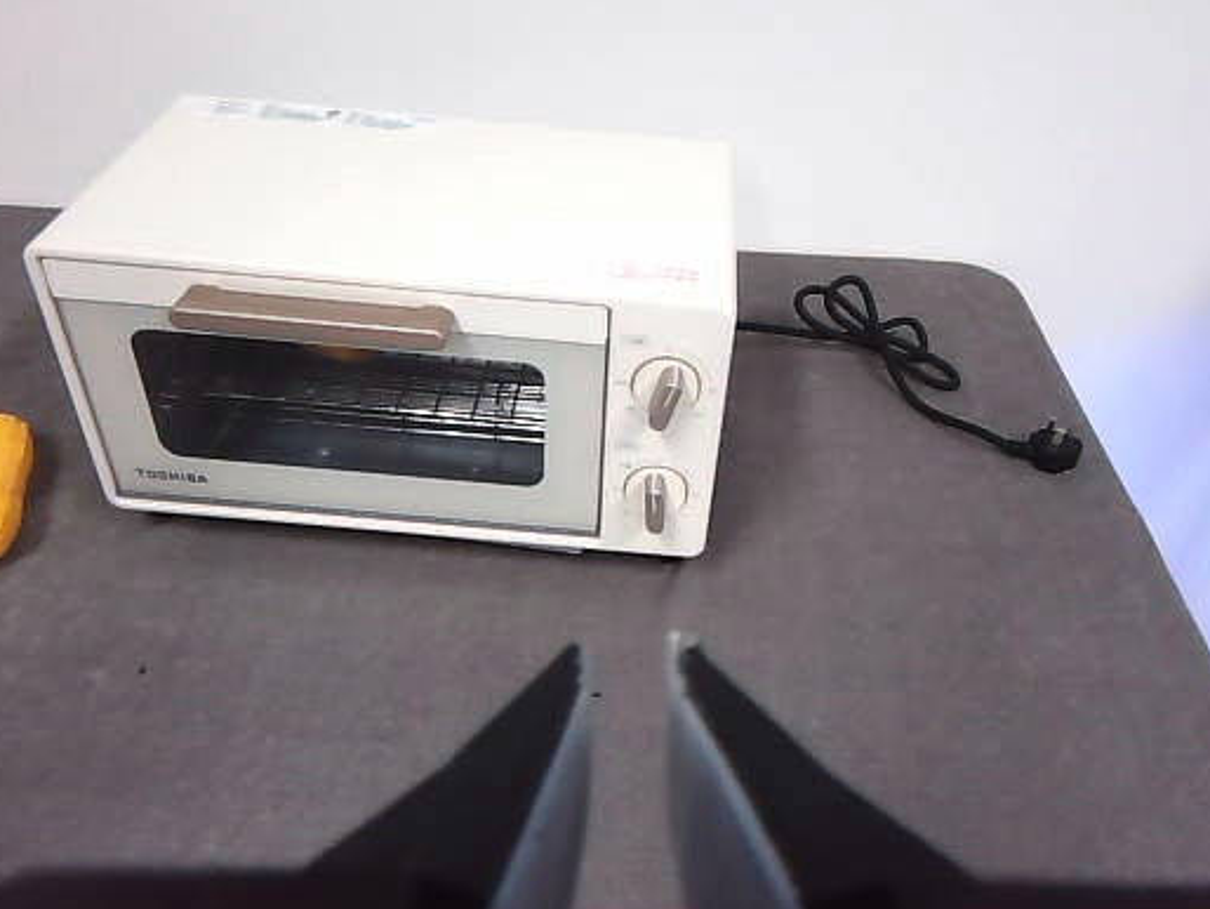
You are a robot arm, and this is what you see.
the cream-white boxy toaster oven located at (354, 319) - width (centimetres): 36
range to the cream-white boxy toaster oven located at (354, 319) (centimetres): 53
